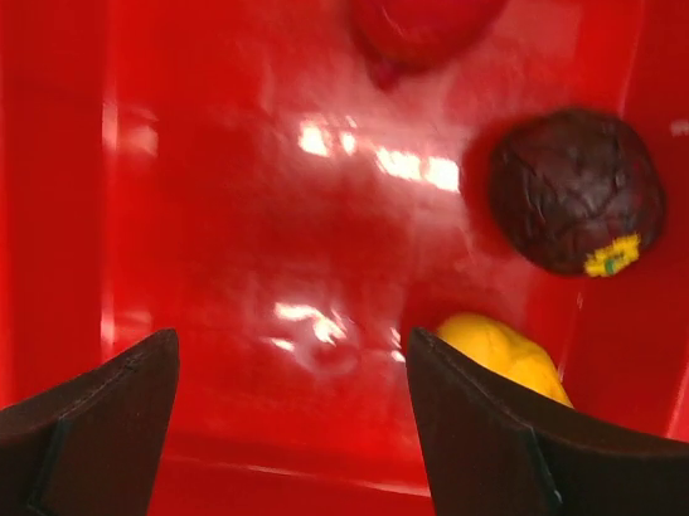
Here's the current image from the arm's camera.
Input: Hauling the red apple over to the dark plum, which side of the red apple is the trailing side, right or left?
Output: left
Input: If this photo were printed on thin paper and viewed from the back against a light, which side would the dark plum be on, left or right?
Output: left
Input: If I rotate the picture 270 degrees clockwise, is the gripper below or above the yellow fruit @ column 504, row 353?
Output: below
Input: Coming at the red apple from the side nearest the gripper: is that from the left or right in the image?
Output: left
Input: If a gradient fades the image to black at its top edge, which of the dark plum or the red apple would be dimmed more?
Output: the red apple
